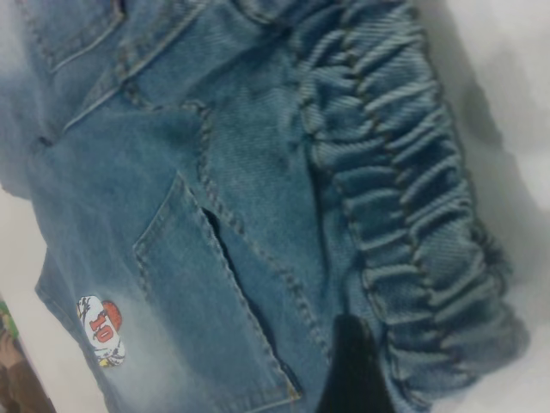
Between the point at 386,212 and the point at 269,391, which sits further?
the point at 269,391

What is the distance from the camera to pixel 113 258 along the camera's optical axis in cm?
35.3

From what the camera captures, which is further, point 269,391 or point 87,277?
point 87,277

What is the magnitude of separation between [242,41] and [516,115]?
8.7 centimetres

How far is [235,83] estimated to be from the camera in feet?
0.61

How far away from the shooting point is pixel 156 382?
37.9 centimetres

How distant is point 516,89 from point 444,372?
0.07m

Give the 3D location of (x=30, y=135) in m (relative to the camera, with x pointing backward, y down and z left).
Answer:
(-0.395, -0.058, 0.180)

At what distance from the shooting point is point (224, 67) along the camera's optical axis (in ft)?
0.61

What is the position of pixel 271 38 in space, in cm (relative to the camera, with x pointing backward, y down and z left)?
(-16.3, -5.4, 0.0)

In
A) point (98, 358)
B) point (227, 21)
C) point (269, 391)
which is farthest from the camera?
point (98, 358)

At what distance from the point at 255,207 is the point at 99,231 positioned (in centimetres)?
20.2

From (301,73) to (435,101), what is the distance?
4.2 centimetres

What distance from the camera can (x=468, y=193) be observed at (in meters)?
0.13

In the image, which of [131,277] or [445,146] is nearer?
[445,146]

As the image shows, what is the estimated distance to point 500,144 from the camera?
5.32 inches

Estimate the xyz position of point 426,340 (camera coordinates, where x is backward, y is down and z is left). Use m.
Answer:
(-0.140, 0.034, -0.041)

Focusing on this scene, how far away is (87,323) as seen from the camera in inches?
17.35

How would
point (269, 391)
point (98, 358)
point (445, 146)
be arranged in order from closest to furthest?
point (445, 146) < point (269, 391) < point (98, 358)

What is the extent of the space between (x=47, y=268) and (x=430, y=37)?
17.13 inches

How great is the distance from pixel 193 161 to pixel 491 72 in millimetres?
127

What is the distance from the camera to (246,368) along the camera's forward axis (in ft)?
0.86

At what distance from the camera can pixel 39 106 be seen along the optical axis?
0.36 metres
